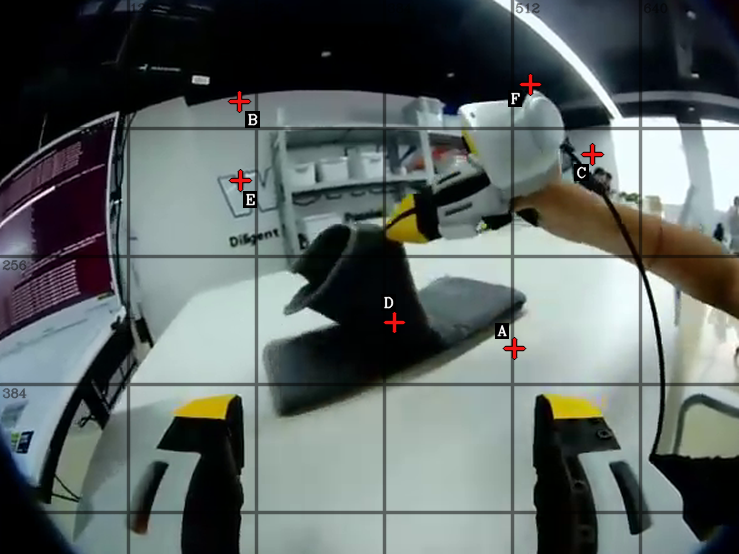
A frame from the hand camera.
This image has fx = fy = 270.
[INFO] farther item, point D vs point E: Point E.
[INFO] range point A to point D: 0.14 m.
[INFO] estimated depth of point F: 2.72 m.
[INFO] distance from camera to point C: 3.83 m.
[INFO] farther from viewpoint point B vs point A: Point B.
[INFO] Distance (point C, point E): 6.60 m.
